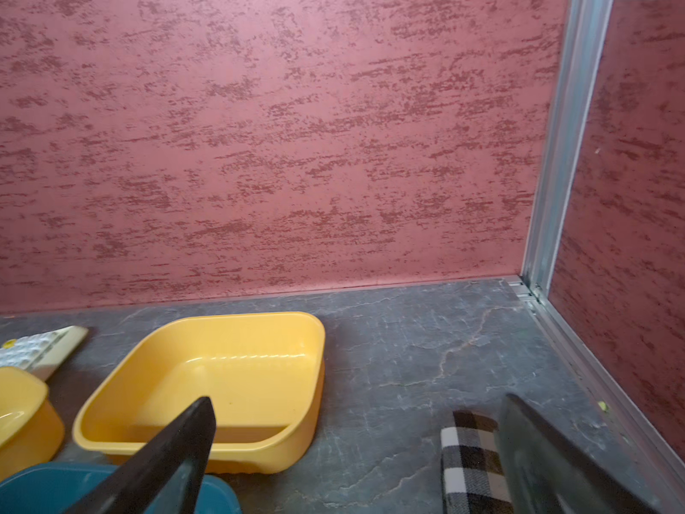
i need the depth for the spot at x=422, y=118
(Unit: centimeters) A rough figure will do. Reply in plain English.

The range from the camera to the spot at x=422, y=118 is 41 cm.

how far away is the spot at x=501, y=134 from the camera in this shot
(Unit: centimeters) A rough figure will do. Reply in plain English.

The camera is separated from the spot at x=501, y=134 by 41 cm.

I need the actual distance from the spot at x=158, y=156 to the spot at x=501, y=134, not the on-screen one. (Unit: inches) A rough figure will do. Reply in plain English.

Measured in 3D, the distance from the spot at x=158, y=156 to the spot at x=501, y=134 is 21 in.

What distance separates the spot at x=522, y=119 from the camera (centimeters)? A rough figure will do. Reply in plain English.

Measured from the camera, the spot at x=522, y=119 is 40 cm away.

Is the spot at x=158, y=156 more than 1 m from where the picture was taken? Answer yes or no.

No.

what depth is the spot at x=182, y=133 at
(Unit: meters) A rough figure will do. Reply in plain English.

The camera sees the spot at x=182, y=133 at a depth of 0.44 m.

